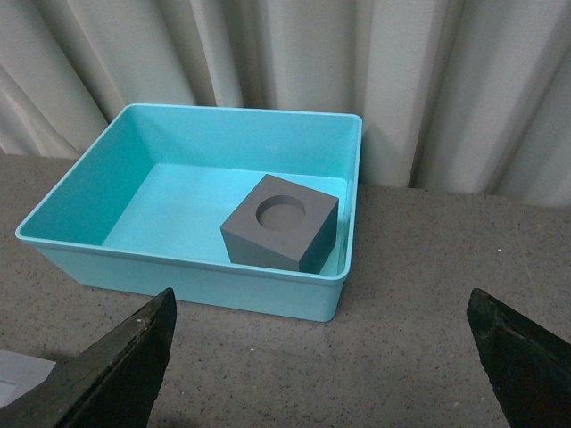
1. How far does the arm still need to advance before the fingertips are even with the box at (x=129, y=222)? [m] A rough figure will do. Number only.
0.33
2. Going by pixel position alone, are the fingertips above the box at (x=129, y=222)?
no
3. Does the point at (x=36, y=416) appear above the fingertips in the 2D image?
no
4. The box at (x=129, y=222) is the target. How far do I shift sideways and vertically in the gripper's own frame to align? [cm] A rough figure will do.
left: 22 and down: 17
